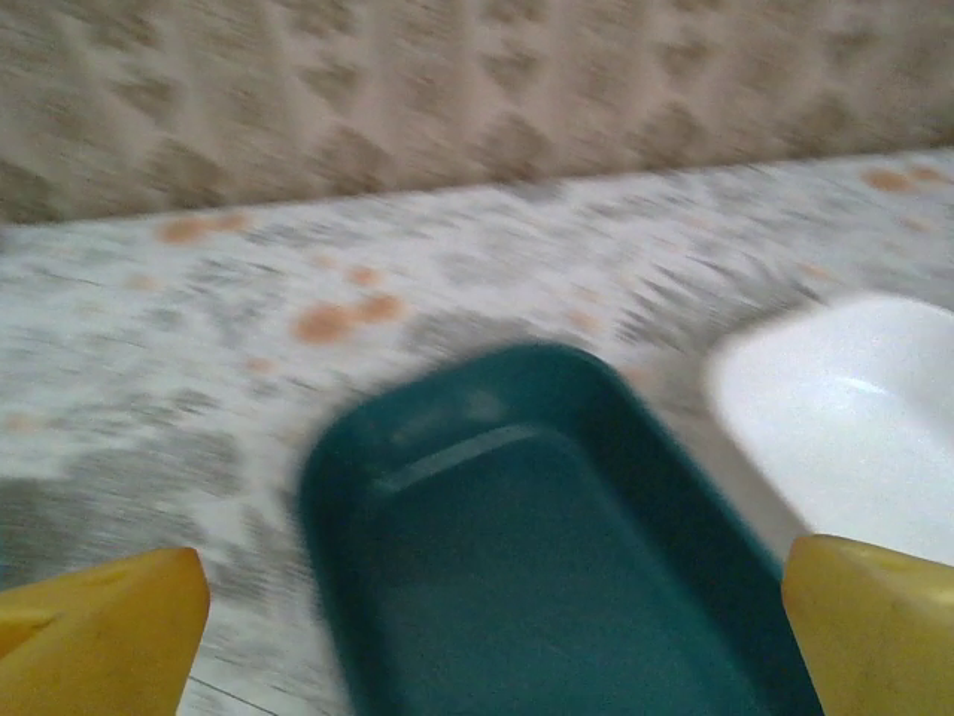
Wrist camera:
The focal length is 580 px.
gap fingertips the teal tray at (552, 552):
207 mm.
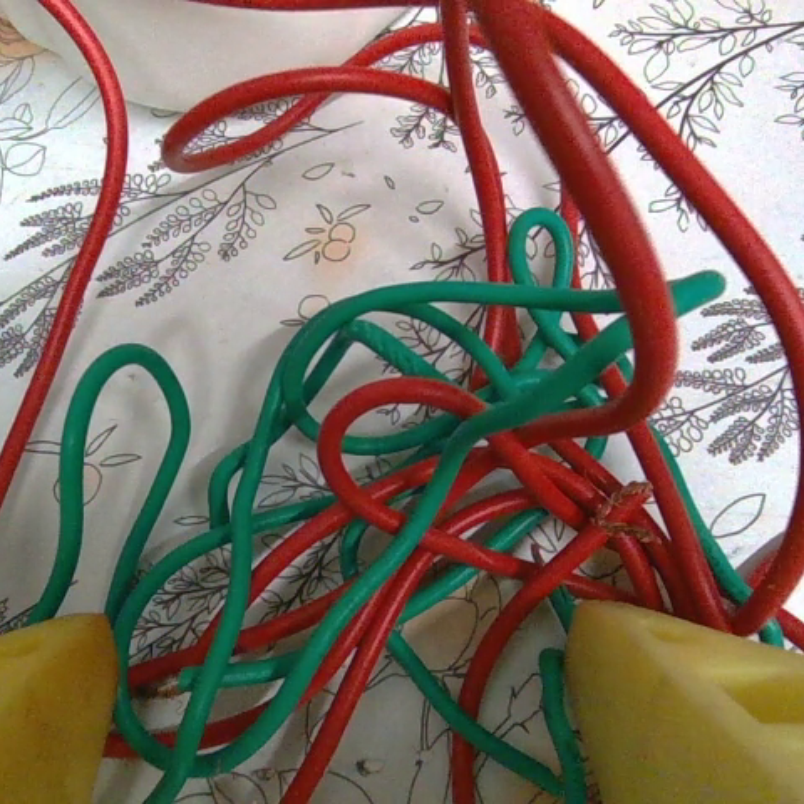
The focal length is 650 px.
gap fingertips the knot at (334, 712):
9 mm.
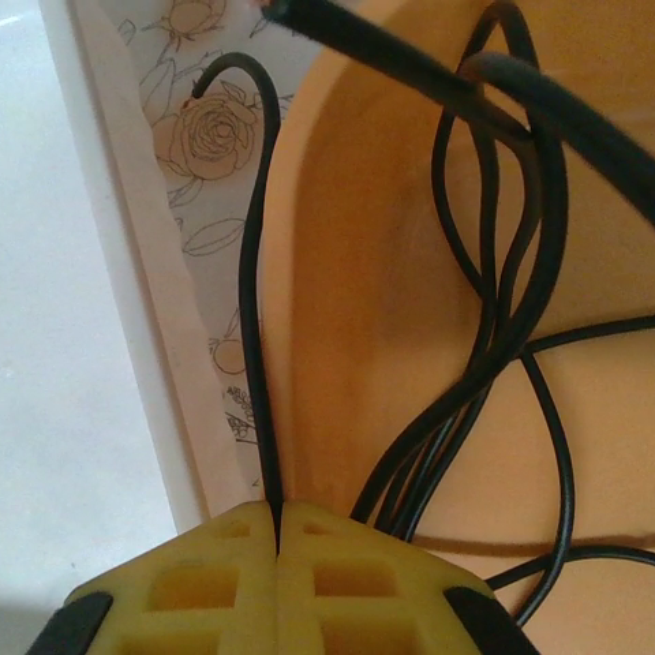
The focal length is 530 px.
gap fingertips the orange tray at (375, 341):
66 mm.
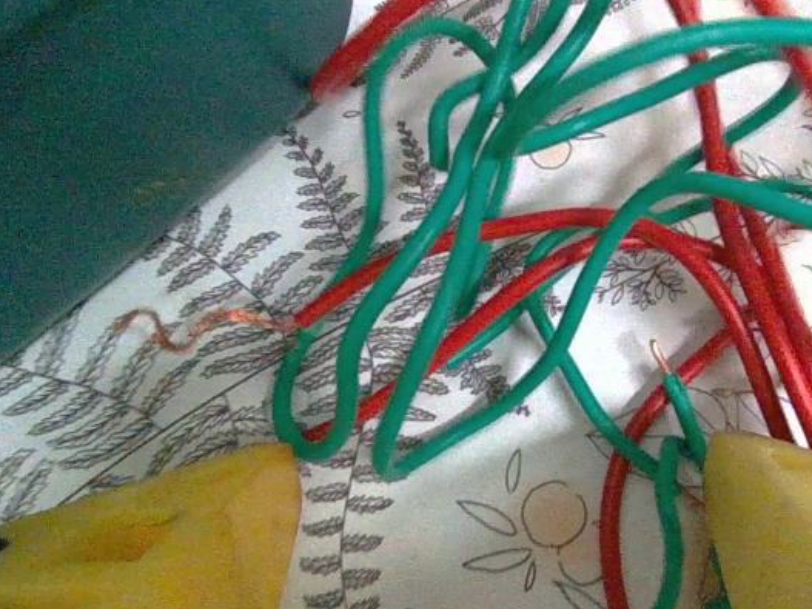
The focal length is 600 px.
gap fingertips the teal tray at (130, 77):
75 mm.
